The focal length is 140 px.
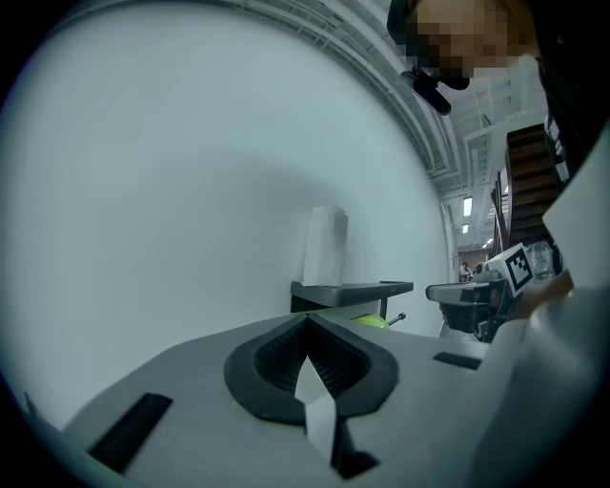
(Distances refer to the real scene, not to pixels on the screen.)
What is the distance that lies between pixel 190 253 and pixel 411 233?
773mm

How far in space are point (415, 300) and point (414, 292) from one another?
52 mm

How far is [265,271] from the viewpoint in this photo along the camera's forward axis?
0.642 feet

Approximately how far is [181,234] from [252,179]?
124mm

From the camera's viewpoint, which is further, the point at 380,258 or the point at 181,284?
the point at 380,258

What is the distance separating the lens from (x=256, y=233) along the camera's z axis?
0.640 feet

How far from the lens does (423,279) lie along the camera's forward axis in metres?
0.68

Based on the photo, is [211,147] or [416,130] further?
[416,130]

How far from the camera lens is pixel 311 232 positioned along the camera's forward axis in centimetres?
20.4

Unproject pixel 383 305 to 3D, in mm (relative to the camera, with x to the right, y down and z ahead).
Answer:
(132, 108, 219)

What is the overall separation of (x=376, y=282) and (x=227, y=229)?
0.36m

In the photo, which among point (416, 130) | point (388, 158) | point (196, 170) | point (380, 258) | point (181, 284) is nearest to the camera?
point (181, 284)

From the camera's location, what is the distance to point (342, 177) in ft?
1.06

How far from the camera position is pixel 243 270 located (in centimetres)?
17.9

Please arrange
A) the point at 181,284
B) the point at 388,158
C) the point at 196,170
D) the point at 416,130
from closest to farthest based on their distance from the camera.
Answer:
the point at 181,284
the point at 196,170
the point at 388,158
the point at 416,130

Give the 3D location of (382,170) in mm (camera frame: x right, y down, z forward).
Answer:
(297, -285, 491)

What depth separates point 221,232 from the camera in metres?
0.17

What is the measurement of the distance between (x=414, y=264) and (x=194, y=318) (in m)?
0.77

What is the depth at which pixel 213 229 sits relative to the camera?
0.537 feet

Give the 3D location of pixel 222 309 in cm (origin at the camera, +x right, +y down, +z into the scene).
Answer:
(-10.6, 8.4, 15.7)

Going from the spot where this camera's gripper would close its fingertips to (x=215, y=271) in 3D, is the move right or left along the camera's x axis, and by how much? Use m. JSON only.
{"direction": "left", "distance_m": 0.121}

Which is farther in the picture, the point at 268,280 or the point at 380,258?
the point at 380,258

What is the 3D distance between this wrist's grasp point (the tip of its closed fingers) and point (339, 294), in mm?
42

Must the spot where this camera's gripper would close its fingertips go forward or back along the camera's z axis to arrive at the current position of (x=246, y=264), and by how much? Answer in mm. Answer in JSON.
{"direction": "forward", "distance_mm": 72}

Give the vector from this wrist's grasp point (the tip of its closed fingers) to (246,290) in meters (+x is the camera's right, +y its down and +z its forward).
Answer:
(-0.088, 0.010, 0.068)

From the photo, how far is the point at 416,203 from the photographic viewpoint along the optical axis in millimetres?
743

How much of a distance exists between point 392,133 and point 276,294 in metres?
1.19
